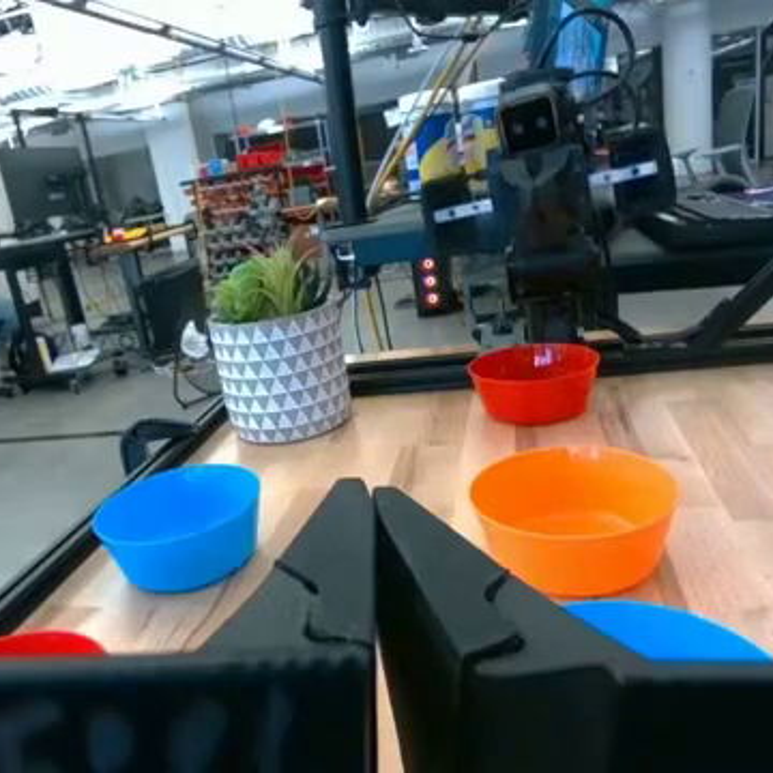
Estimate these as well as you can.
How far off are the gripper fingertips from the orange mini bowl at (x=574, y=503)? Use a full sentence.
The gap between the jaw tips and the orange mini bowl at (x=574, y=503) is about 32 centimetres.

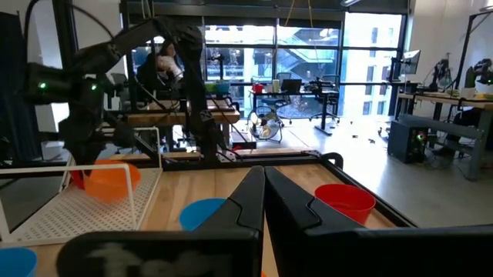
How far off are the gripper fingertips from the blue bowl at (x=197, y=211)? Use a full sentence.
The gap between the jaw tips and the blue bowl at (x=197, y=211) is about 41 centimetres.

